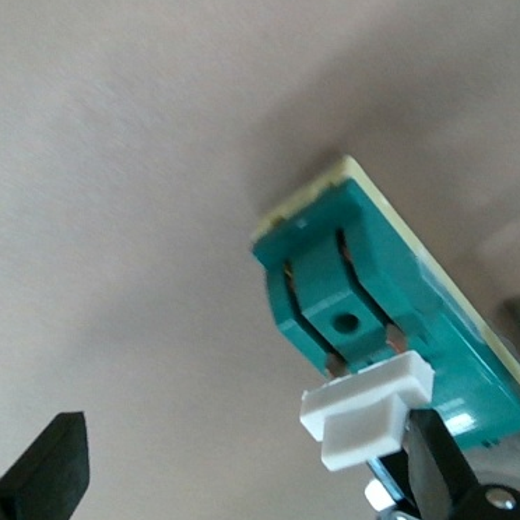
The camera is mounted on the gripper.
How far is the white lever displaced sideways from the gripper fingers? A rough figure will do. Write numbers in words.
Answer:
right: thirty-seven millimetres
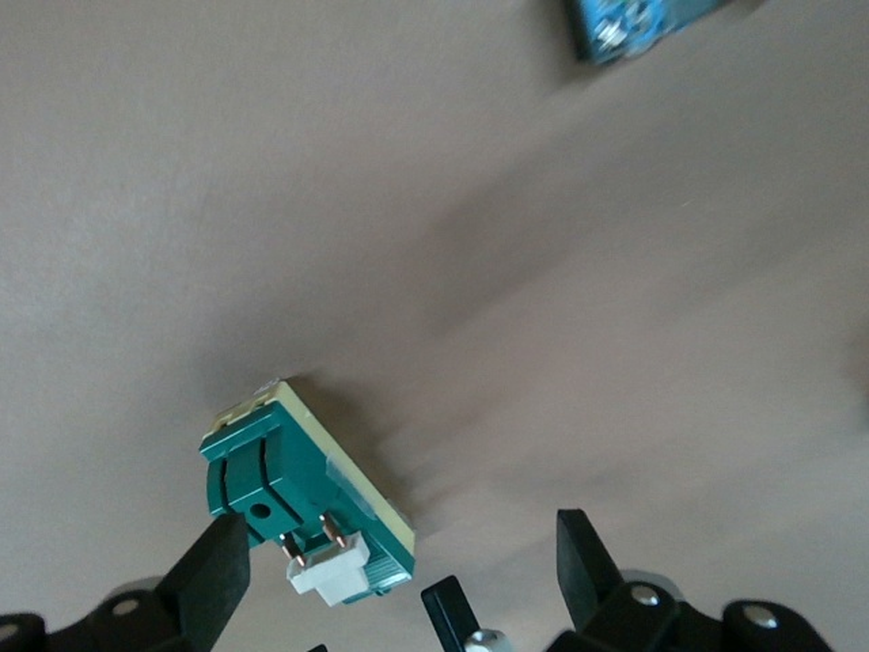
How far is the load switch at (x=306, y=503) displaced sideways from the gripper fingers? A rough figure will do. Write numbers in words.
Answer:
left: forty-five millimetres
